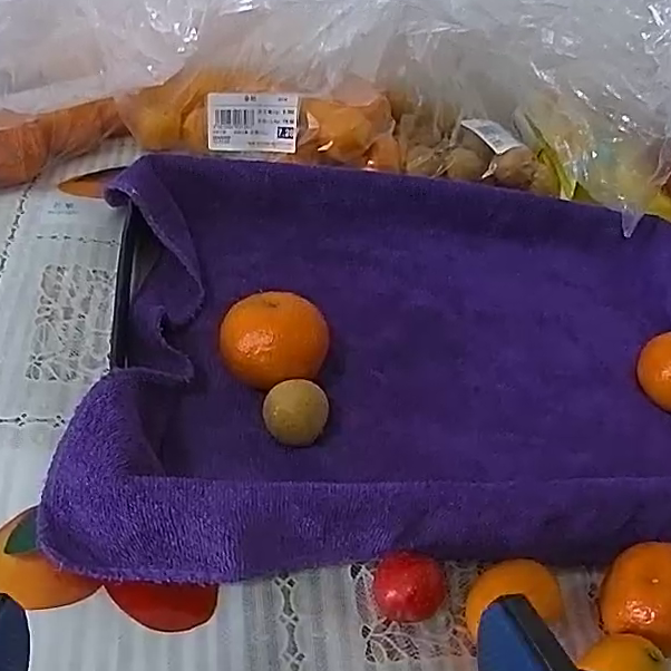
The red fruit at x=406, y=580 width?

2.4 centimetres, roughly.

Need depth of the purple towel at x=492, y=424 from the camera.

Roughly 28.0 centimetres.

distance from camera to the orange at x=653, y=590?

Roughly 20.1 centimetres from the viewpoint.

